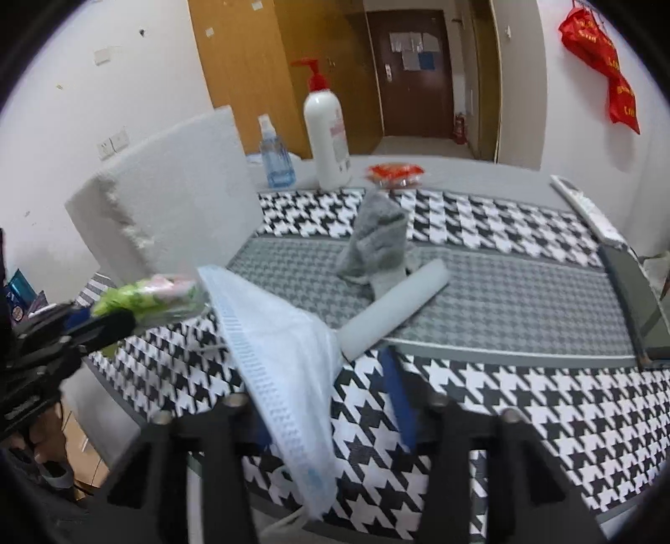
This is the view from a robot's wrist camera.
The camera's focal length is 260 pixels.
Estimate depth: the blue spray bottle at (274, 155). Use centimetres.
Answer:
Relative to the camera, the blue spray bottle at (274, 155) sits at a depth of 37.4 centimetres.
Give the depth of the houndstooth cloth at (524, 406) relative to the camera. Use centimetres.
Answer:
The houndstooth cloth at (524, 406) sits 11.6 centimetres from the camera.
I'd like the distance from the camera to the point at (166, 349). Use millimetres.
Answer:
The estimated depth of the point at (166, 349) from the camera is 197 millimetres.
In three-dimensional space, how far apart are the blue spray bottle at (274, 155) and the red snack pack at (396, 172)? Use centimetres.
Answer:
The red snack pack at (396, 172) lies at a distance from the blue spray bottle at (274, 155) of about 19.8 centimetres.
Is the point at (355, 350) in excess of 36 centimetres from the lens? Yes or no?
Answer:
no
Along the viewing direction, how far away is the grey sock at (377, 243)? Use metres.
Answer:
The grey sock at (377, 243) is at a depth of 0.175 metres.
